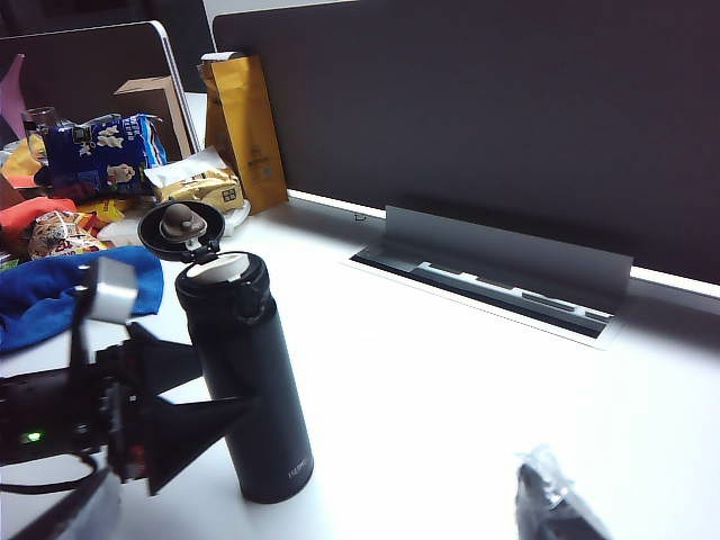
1. Find the real distance, not the image one, between the blue cloth near [56, 291] and the thermos near [253, 394].
a: 37.7 cm
b: 74.8 cm
c: 26.7 cm
d: 53.1 cm
d: 53.1 cm
2. How far back from the surface at [561, 39] is the surface at [10, 222] along the optical axis?
a: 26.2 cm
b: 14.6 cm
c: 8.1 cm
a: 26.2 cm
3. Depth estimate for the yellow box near [245, 129], please.
a: 11.0 cm
b: 44.5 cm
c: 89.4 cm
d: 22.1 cm
c: 89.4 cm
4. Quick one: depth of the thermos near [253, 394]?
a: 21.8 cm
b: 97.4 cm
c: 59.1 cm
d: 35.9 cm
d: 35.9 cm
5. Estimate depth: the surface at [399, 118].
a: 74.5 cm
b: 214.1 cm
c: 105.9 cm
d: 150.6 cm
a: 74.5 cm
6. How far back from the lens is the blue cloth near [56, 291]?
a: 49.4 cm
b: 74.0 cm
b: 74.0 cm
